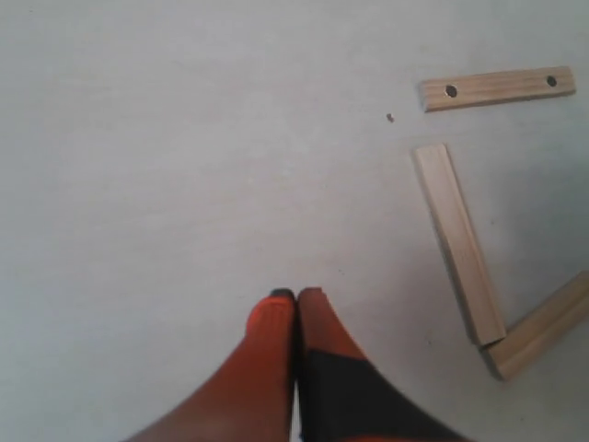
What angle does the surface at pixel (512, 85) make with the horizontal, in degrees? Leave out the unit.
4
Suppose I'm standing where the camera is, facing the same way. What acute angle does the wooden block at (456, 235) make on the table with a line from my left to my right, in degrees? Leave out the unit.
74
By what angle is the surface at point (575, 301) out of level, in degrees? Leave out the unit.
5
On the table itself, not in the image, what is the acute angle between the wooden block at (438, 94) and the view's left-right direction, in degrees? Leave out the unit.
12
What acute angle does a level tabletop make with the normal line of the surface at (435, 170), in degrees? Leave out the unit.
75
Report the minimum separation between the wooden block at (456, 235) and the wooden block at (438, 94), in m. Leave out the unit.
0.020
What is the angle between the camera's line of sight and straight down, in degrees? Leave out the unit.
17
